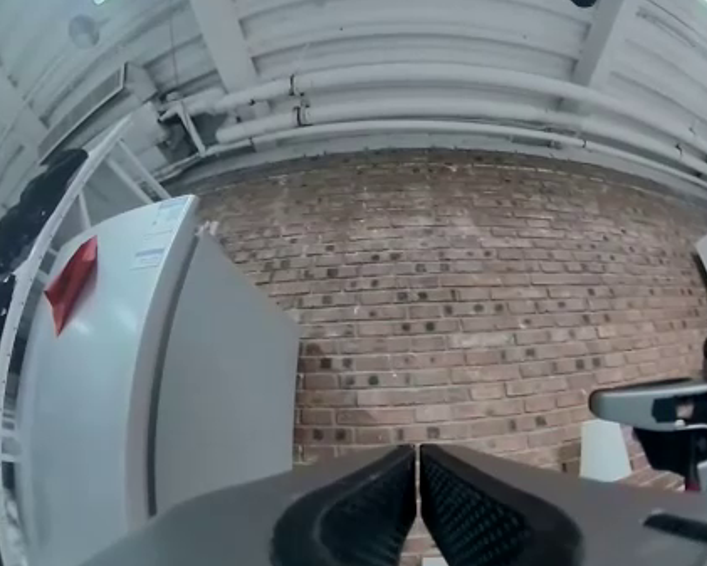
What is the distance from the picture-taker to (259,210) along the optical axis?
1.299 meters

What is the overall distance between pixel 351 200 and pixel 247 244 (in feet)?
1.729

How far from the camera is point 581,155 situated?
1097mm

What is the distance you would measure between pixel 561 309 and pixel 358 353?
2.592 feet

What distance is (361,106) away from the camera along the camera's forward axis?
113.0 cm

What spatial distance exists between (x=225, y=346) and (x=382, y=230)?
0.782 meters

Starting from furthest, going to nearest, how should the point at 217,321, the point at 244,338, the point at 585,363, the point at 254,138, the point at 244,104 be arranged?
the point at 254,138 → the point at 244,104 → the point at 585,363 → the point at 244,338 → the point at 217,321

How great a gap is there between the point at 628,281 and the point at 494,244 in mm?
683

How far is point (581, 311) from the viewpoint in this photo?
2.363 ft

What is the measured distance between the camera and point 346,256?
1.044 metres

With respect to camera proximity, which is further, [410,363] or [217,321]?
[410,363]

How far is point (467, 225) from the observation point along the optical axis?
3.298ft

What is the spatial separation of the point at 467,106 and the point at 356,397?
1371 mm

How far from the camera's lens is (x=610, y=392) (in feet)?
0.411

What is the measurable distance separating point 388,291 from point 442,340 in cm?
26.9

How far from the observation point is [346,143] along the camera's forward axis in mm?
1431

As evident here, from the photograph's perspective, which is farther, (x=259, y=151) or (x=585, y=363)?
(x=259, y=151)

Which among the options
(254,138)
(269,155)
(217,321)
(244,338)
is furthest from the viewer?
(269,155)

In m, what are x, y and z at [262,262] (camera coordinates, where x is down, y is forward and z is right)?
(-0.091, 1.121, -0.398)

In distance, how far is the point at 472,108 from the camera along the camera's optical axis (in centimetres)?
102.9

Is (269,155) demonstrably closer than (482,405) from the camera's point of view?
No

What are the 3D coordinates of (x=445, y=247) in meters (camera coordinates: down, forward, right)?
(-0.150, 0.973, 0.367)

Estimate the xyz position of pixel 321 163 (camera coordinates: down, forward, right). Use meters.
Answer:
(-0.668, 1.399, -0.193)
